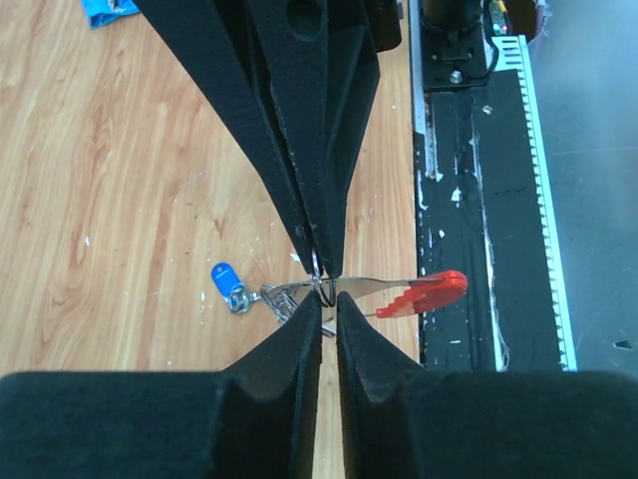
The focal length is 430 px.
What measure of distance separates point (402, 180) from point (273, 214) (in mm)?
139

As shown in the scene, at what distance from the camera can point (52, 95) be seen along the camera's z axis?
0.55 meters

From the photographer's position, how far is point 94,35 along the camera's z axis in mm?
579

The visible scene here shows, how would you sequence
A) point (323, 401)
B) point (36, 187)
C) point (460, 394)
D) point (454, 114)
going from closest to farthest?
point (460, 394)
point (323, 401)
point (454, 114)
point (36, 187)

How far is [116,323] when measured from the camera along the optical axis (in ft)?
1.43

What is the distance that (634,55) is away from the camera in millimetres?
460

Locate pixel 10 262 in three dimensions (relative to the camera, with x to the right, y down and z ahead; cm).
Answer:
(-34.0, 2.6, 47.6)

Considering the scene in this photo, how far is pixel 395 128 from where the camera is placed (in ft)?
1.54

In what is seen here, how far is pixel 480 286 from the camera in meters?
0.40

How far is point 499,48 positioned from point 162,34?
48.4cm

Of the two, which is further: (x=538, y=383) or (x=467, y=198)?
(x=467, y=198)

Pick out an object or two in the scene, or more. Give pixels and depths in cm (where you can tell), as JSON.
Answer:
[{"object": "small metal ring", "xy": [325, 290]}, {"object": "blue-headed key", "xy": [223, 277], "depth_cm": 43.2}]

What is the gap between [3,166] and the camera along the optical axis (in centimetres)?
52.3

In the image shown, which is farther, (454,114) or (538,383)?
(454,114)

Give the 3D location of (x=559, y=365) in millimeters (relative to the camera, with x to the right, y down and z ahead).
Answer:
(208, 109, 364)

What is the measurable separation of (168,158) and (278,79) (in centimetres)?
42.5

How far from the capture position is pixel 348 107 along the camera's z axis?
15.0cm

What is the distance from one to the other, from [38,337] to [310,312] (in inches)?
17.27
